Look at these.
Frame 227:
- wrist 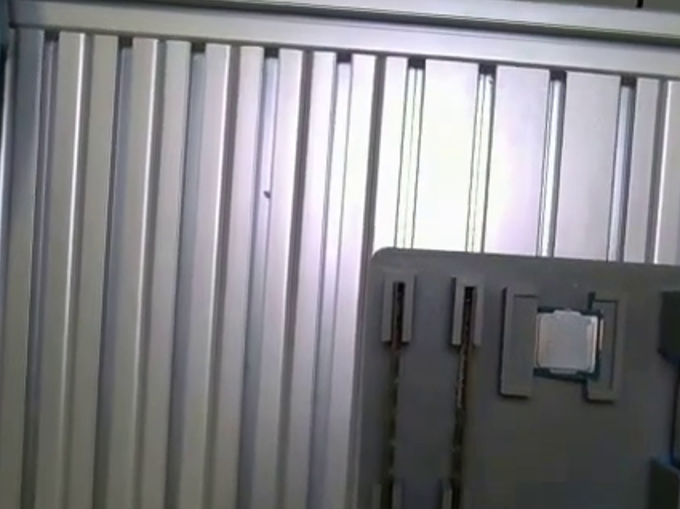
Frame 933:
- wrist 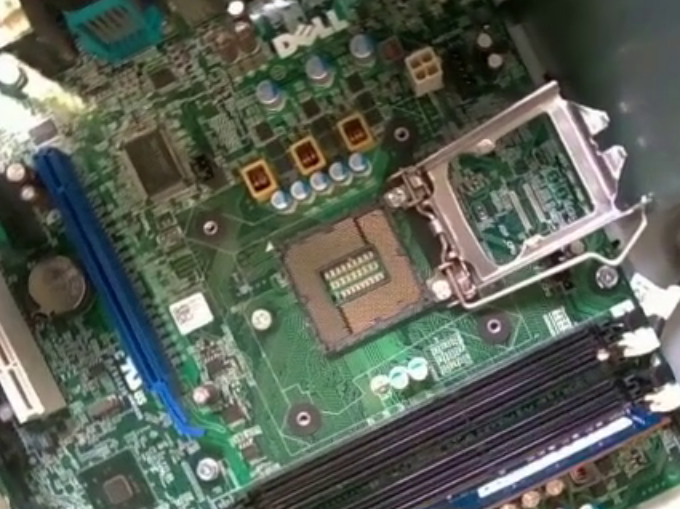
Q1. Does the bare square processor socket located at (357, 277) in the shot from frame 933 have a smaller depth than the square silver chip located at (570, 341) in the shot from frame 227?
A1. yes

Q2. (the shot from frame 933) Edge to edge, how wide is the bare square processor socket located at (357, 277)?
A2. 0.040 m

